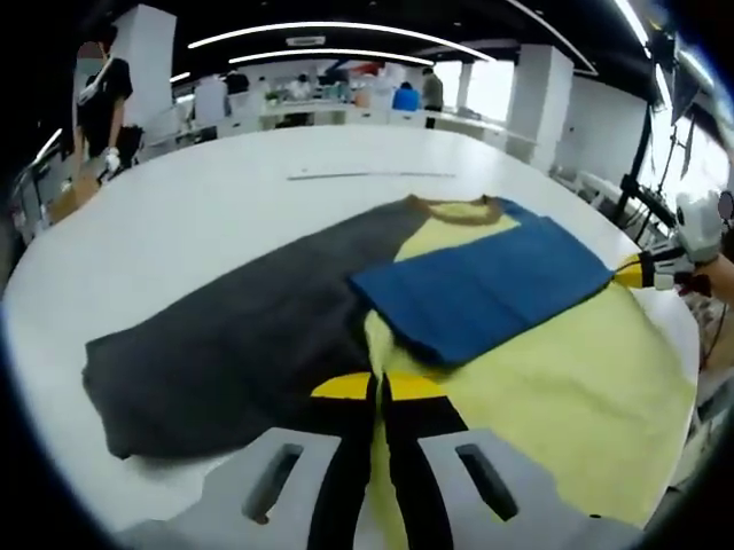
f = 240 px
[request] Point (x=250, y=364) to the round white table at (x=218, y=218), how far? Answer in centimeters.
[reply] 21.2 cm
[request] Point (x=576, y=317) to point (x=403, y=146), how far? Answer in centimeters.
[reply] 54.0 cm
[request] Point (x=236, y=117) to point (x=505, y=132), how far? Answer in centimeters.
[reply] 296.5 cm
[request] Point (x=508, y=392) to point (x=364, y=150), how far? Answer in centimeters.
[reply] 50.9 cm
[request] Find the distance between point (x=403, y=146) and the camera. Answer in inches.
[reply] 21.7 in
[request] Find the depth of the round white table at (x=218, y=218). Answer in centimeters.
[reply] 24.5 cm
